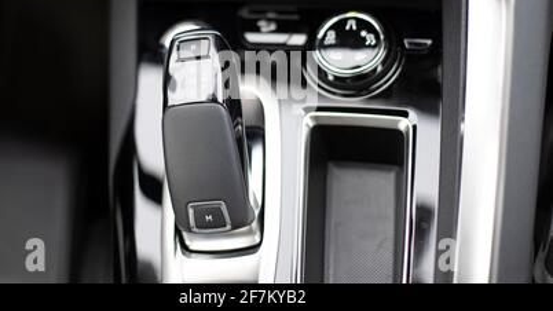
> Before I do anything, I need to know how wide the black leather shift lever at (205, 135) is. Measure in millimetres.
Around 42 millimetres, I'd say.
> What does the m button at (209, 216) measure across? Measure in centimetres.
Looks like 2.0 centimetres.
